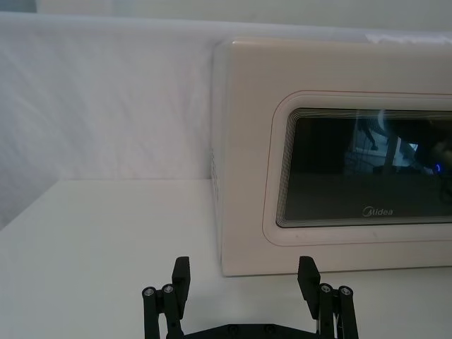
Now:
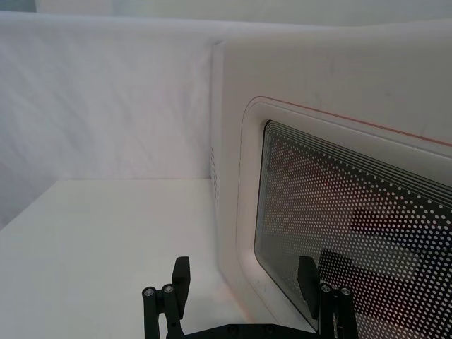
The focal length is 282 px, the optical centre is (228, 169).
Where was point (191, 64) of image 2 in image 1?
[192, 64]
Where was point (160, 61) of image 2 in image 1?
[160, 61]
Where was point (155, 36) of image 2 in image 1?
[156, 36]
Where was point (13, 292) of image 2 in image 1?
[13, 292]
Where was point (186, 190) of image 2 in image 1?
[186, 190]
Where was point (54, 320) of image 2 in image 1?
[54, 321]
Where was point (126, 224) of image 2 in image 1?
[126, 225]
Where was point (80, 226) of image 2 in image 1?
[80, 226]
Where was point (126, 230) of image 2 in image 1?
[126, 231]
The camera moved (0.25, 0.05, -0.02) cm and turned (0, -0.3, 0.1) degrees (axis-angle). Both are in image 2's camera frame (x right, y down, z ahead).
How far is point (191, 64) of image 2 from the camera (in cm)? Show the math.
Match in image 1: (192, 64)
Lens distortion: small
Corrected for the turn = (192, 64) rotated by (0, 0.3, -0.1) degrees = (193, 64)
Disparity in x = 193 - 191 = 2 px, too small to triangulate
Estimated depth: about 48.6 cm
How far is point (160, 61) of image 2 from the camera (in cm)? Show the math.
Match in image 1: (160, 61)
Lens distortion: small
Corrected for the turn = (160, 61) rotated by (0, 0.3, -0.1) degrees = (161, 61)
Disparity in x = 161 - 160 = 1 px, too small to triangulate
Estimated depth: about 47.9 cm
